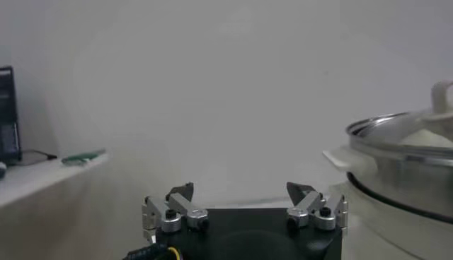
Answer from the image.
The handle located at (350,161) — how long is it?
It measures roughly 7.4 cm.

I'd like the distance from the camera to the handle located at (350,161).
The depth is 28.9 cm.

